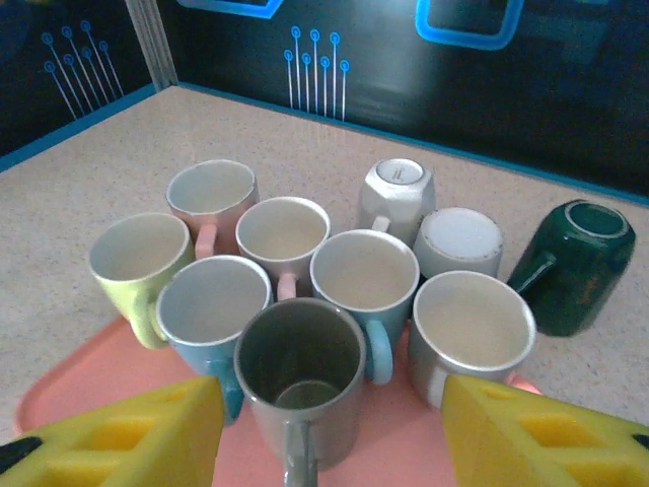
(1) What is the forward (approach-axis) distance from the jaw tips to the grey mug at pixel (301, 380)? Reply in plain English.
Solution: The approach depth from the fingertips to the grey mug at pixel (301, 380) is about 17.6 centimetres.
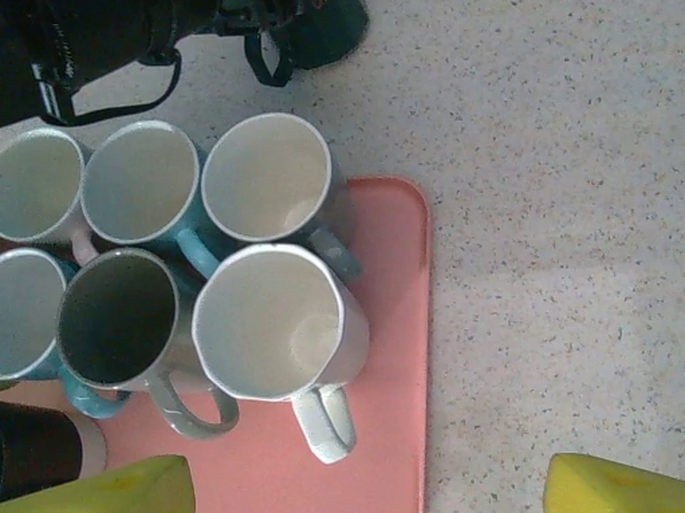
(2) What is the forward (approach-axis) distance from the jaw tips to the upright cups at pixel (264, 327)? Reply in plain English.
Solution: The approach depth from the fingertips to the upright cups at pixel (264, 327) is about 22.1 centimetres.
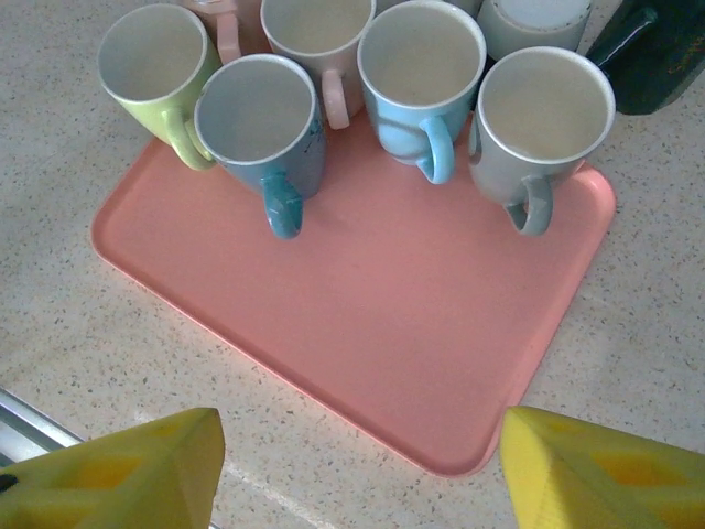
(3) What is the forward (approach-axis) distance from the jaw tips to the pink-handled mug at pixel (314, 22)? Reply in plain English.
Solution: The approach depth from the fingertips to the pink-handled mug at pixel (314, 22) is about 29.8 centimetres.
